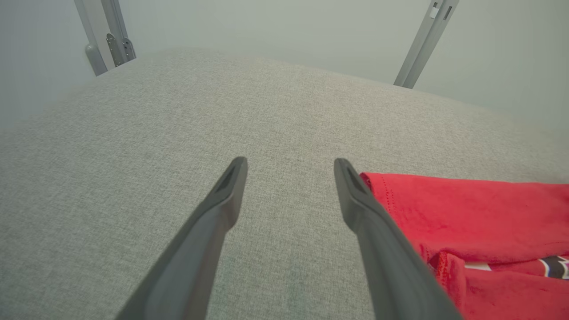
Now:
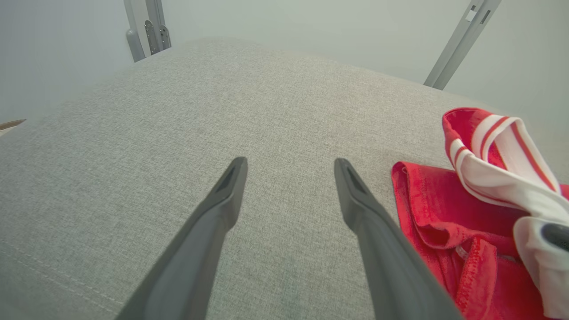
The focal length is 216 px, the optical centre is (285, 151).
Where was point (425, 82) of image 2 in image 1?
[395, 82]
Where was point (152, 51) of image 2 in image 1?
[116, 64]
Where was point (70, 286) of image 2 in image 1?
out of view
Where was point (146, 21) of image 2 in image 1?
[108, 34]
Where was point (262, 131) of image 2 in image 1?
[218, 150]
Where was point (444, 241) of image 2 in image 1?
hidden
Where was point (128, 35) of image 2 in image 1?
[87, 51]
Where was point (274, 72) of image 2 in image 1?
[235, 83]
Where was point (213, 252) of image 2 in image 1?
on the gripper
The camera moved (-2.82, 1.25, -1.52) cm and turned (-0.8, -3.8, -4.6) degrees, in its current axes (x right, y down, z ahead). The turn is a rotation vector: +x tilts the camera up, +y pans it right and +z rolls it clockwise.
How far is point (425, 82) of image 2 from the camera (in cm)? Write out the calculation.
In image 1: (395, 82)
Lens distortion: small
Corrected for the turn = (395, 82) rotated by (0.8, 3.8, 4.6) degrees = (420, 86)
Parallax in x = 420 - 425 = -5 px, too small to triangulate
Estimated depth ≈ 71.0 cm
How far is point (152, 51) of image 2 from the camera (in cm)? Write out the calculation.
In image 1: (116, 64)
Lens distortion: small
Corrected for the turn = (116, 64) rotated by (0.8, 3.8, 4.6) degrees = (144, 52)
Parallax in x = 144 - 152 = -8 px, too small to triangulate
Estimated depth ≈ 84.4 cm
